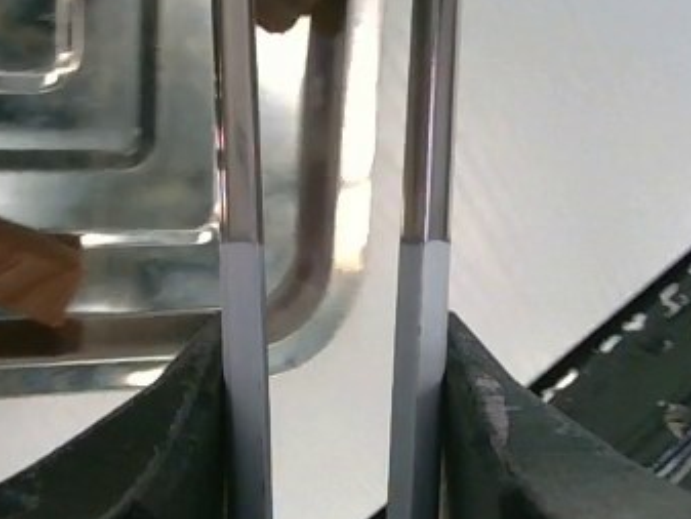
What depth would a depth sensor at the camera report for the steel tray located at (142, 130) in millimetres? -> The depth is 251 mm.
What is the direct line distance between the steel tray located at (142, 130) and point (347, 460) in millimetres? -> Around 130 mm, point to point.
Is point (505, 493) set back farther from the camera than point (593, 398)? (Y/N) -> N
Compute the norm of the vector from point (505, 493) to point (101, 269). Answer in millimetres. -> I get 197 mm.
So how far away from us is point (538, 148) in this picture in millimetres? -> About 294 mm from the camera.
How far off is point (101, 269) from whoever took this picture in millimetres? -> It's roughly 258 mm from the lens.
